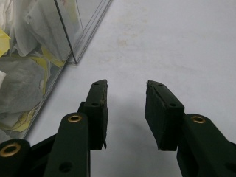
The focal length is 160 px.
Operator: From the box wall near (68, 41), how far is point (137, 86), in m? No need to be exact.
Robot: 0.07 meters
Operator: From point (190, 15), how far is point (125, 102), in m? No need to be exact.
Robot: 0.15 meters
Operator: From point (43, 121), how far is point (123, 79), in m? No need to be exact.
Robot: 0.08 meters
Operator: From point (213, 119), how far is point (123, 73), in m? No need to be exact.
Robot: 0.08 meters
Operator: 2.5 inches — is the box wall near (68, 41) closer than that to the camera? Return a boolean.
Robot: False
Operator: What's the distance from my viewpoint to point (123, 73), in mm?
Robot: 153 millimeters
